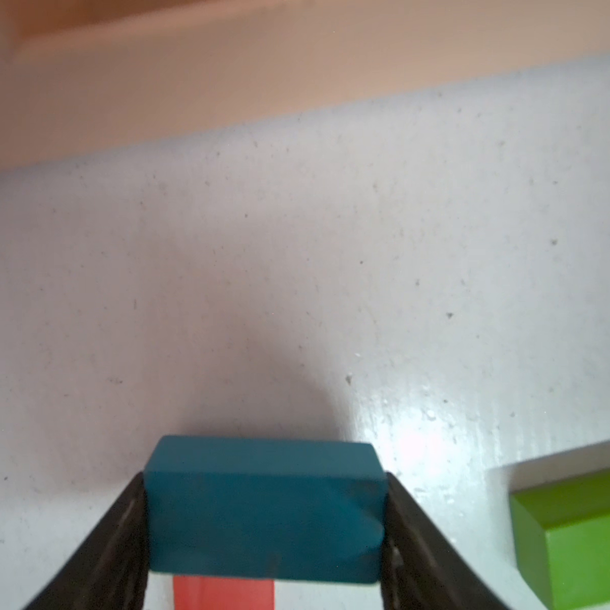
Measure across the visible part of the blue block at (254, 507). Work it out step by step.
Physical size ≈ 5.6 cm
Edge pixels: (148, 503), (383, 514)
Size in the image = √((383 − 148)² + (514 − 503)²) = 235 px
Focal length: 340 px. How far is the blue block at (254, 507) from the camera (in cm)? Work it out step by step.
Distance from the camera = focal length × physical size ÷ size in the image = 340 × 5.6 ÷ 235 = 8.1 cm
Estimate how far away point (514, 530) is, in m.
0.110
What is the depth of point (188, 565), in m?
0.080
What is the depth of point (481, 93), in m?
0.092
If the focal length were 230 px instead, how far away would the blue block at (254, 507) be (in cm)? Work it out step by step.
Distance from the camera = focal length × physical size ÷ size in the image = 230 × 5.6 ÷ 235 = 5.5 cm
